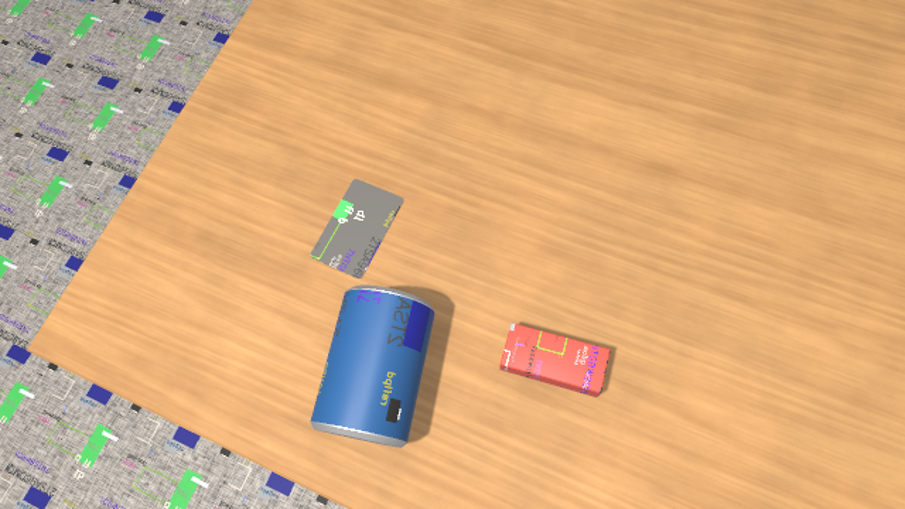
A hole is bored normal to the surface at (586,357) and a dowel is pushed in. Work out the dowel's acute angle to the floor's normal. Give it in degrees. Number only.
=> 0
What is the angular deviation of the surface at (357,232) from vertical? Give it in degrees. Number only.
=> 90
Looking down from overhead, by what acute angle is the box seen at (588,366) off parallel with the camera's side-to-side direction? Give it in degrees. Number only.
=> 17
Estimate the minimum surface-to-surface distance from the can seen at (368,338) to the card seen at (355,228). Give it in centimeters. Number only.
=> 3.1
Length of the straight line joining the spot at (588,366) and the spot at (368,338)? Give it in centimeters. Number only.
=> 17.0
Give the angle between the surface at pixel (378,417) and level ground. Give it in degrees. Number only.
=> 31
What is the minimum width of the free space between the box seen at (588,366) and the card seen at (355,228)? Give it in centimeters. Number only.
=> 13.8
